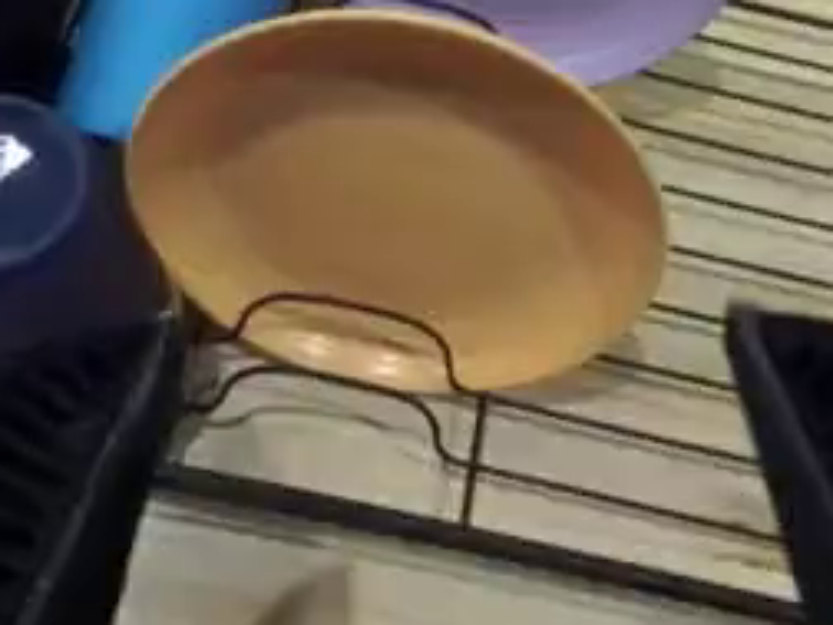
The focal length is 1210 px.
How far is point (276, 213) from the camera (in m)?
0.42
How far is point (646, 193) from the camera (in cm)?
36.8
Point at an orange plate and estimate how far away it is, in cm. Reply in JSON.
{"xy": [375, 163], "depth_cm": 39.6}
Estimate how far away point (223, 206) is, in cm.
41.6
